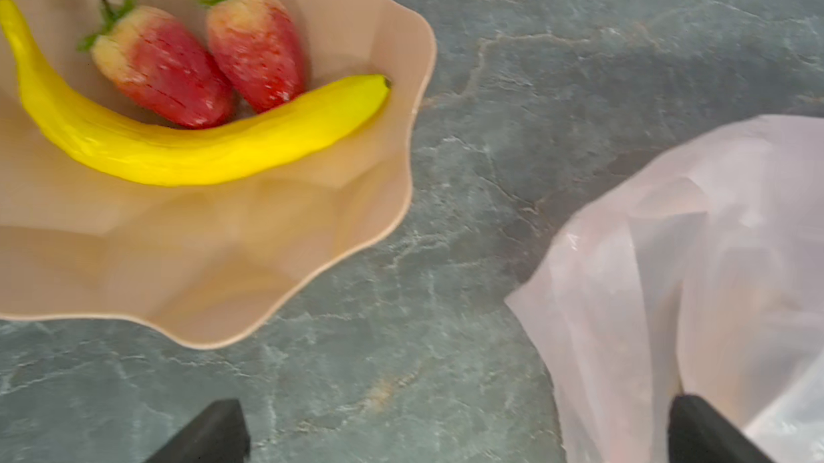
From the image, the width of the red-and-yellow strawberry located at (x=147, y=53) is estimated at 47 mm.
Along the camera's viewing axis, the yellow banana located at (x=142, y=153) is 241 mm out.
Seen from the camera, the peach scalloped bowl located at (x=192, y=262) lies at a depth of 244 mm.
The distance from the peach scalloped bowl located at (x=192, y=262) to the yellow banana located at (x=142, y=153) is 61 mm.
